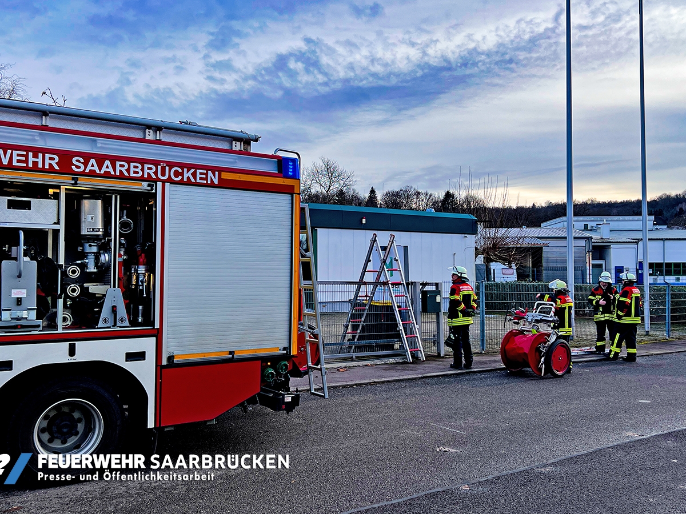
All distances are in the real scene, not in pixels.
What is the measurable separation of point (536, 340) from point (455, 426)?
387cm

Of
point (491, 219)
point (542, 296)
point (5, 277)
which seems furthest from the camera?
point (491, 219)

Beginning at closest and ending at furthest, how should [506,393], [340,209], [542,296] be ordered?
[506,393]
[542,296]
[340,209]

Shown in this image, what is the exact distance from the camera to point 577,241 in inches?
1607

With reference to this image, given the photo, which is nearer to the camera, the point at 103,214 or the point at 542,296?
the point at 103,214

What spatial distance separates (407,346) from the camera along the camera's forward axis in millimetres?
12006

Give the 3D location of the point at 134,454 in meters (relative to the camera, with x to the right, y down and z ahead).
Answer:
(-1.91, 1.81, 5.79)

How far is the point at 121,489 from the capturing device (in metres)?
5.04

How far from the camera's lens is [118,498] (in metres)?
4.83

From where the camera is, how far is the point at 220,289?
18.8 feet

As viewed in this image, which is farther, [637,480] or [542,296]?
[542,296]

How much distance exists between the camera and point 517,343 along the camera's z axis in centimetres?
1037

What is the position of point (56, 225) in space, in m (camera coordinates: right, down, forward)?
(-2.36, -0.26, 5.26)

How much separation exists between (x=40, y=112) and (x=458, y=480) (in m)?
4.76

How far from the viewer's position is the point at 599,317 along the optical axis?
42.2ft

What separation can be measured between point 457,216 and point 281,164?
21.2 meters

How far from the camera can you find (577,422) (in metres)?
7.14

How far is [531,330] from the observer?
1056 centimetres

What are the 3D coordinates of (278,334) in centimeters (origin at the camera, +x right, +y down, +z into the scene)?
(-62, 75, 609)

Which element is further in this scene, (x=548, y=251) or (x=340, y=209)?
(x=548, y=251)

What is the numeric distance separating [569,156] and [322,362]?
10957mm

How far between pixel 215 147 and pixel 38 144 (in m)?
1.59

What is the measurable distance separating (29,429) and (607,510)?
4413 millimetres
